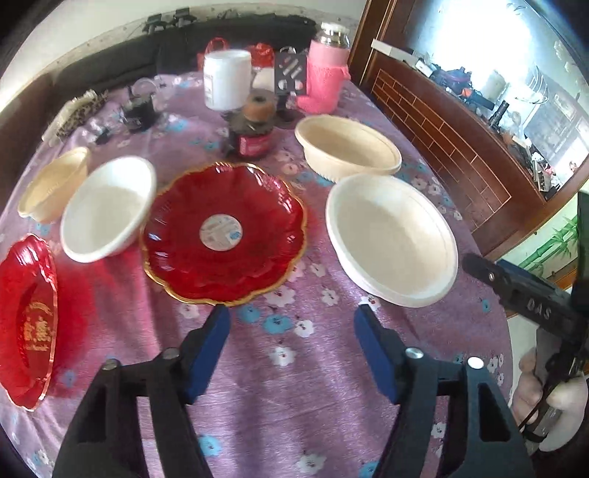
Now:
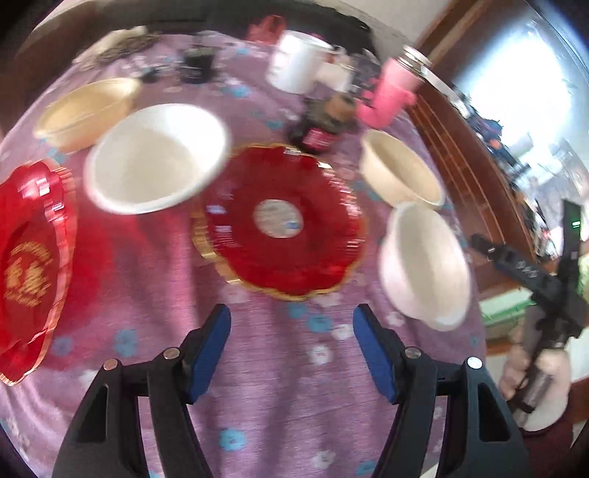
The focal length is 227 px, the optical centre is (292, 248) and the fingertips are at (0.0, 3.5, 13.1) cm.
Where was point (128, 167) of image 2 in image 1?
[93, 223]
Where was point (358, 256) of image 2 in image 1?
[300, 248]
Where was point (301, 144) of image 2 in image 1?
[239, 155]
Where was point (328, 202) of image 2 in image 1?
[266, 204]
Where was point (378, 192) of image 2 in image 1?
[326, 176]
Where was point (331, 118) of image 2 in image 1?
[250, 122]
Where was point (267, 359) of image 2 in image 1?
[224, 366]
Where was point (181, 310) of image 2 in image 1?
[147, 332]
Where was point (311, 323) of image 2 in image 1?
[269, 325]
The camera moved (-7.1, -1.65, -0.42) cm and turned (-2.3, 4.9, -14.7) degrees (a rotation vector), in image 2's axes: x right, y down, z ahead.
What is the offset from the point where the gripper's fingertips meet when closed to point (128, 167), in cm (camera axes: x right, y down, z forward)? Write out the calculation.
Match in image 1: (93, 223)
Lens distortion: too large to triangulate
Depth by eye ≈ 17.2 cm
Right of the camera ≈ -16.4 cm
Down from the camera ≈ -8.0 cm
Offset = (right, down, depth) - fingertips = (-16.4, -8.0, 17.2) - (0.0, 3.5, 13.1) = (-16.4, -11.5, 4.1) cm
Between the fingers? no
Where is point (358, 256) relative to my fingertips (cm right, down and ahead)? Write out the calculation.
Match in image 1: (300, 248)
Lens distortion: small
With the camera's turn undone = (300, 248) rotated by (2.3, -4.9, 14.7) degrees = (282, 239)
Disparity in x = 282 - 358 = -76 px
Pixels from centre = 282 - 292 = -10 px
Depth = (focal length * move right - pixels from centre * move ahead) / disparity = (227 * (-7.1) - (-10) * (-0.42)) / (-76) = (-1611.7 - 4.2) / (-76) = -1615.9 / (-76) = 21.3 cm
Right of the camera = (x - centre x) * depth / focal length = (358 - 292) * 21.3 / 227 = 6.2 cm
Down from the camera = (y - centre y) * depth / focal length = (256 - 248) * 21.3 / 227 = 0.8 cm
Offset = (right, down, depth) - fingertips = (6.2, 0.8, 21.3) - (0.0, 3.5, 13.1) = (6.2, -2.7, 8.2) cm
Between the fingers? no
